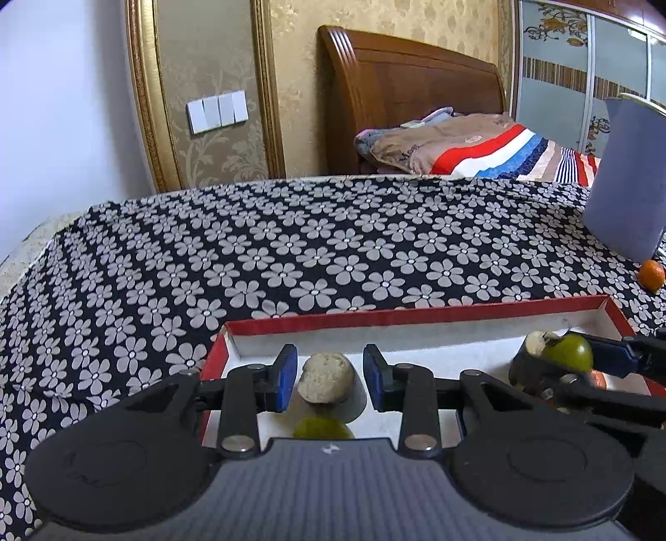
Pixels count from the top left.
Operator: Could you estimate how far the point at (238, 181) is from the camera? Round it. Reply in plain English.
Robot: Approximately 88 centimetres.
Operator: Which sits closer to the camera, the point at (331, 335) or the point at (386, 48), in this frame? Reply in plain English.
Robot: the point at (331, 335)
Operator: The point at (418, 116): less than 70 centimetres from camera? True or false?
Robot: false
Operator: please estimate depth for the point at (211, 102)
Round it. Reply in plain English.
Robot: The camera is 70 centimetres from the point at (211, 102).
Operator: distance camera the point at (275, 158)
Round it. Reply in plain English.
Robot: It's about 93 centimetres away.
